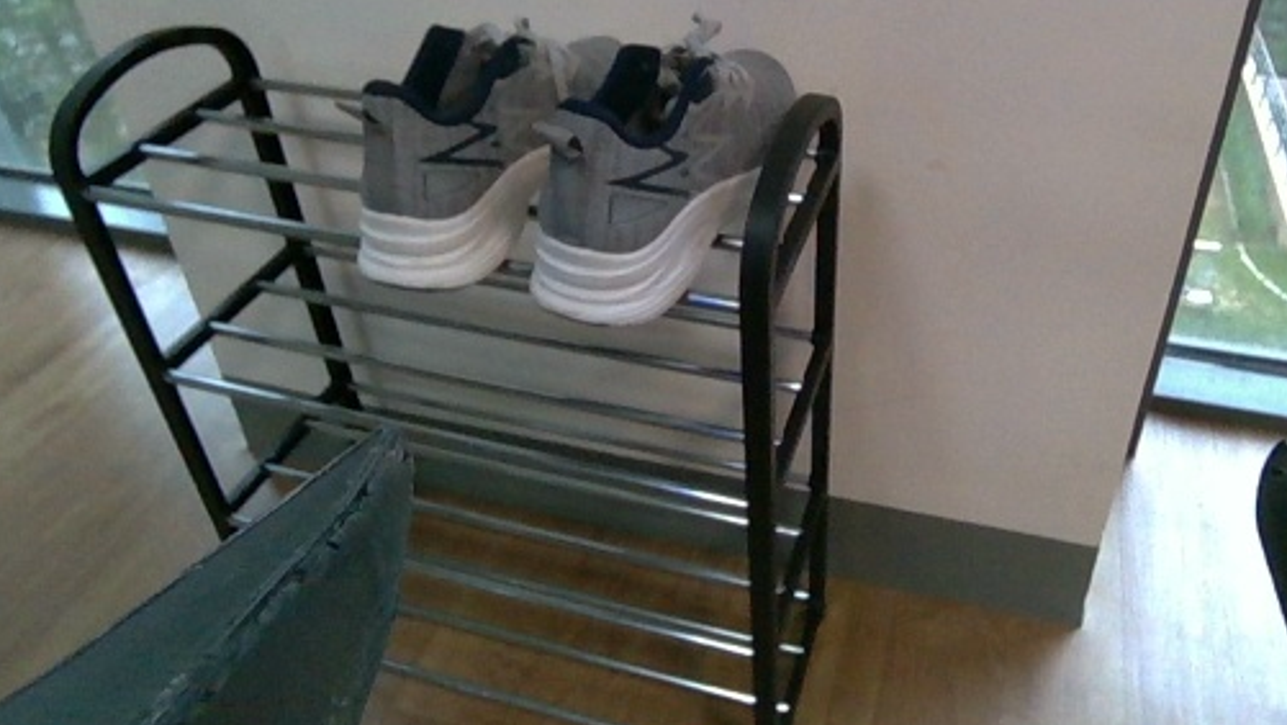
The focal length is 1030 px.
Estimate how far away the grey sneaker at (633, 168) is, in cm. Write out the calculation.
Physical size ≈ 10.6 cm
Opposite edges: (547, 121), (725, 218)
Apparent size = √((725 - 547)² + (218 - 121)²) = 203 px
Distance from the camera = focal length · physical size / apparent size = 1030 · 10.6 / 203 = 53.8 cm
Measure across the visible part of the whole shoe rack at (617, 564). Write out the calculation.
Physical size ≈ 53.7 cm
Opposite edges: (144, 371), (828, 448)
Apparent size = √((828 - 144)² + (448 - 371)²) = 688 px
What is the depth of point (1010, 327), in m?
0.734
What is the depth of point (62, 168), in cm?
65.1
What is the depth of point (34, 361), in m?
1.463
